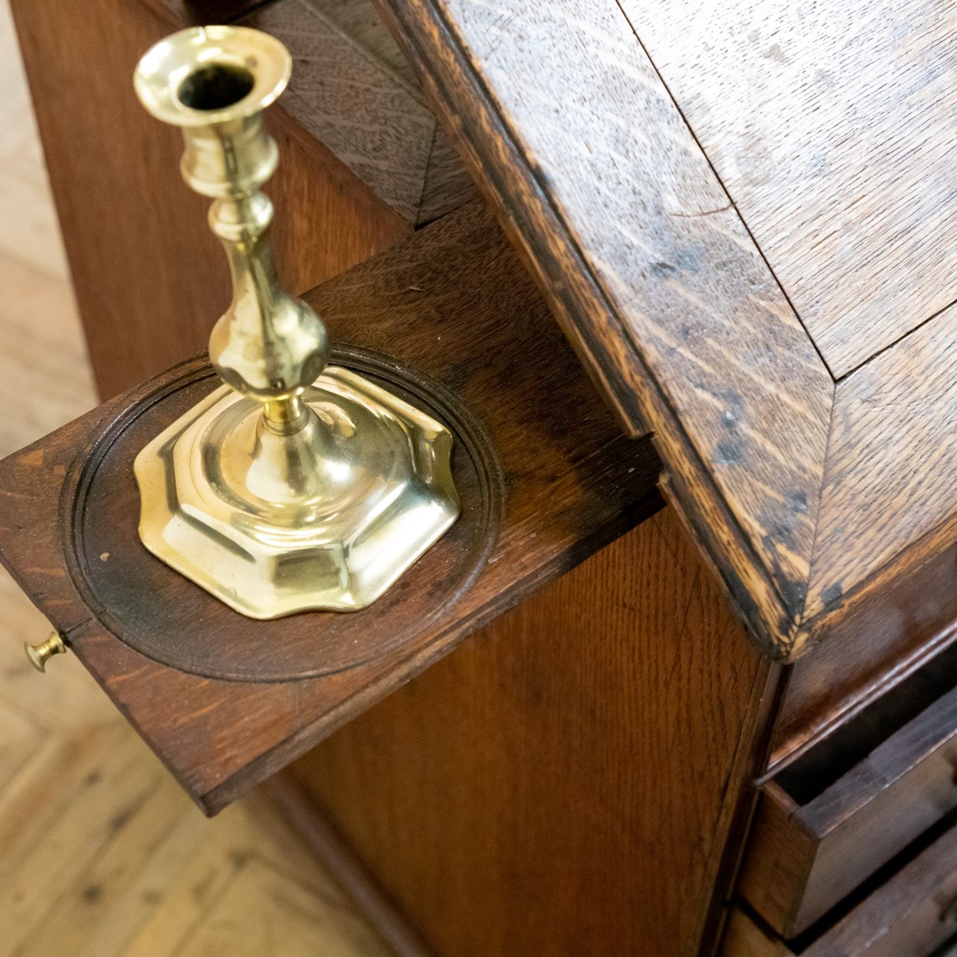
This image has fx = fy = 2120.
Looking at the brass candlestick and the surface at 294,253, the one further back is the surface at 294,253.
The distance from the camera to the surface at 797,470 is 63 cm.
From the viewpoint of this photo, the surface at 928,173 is 67 cm away.
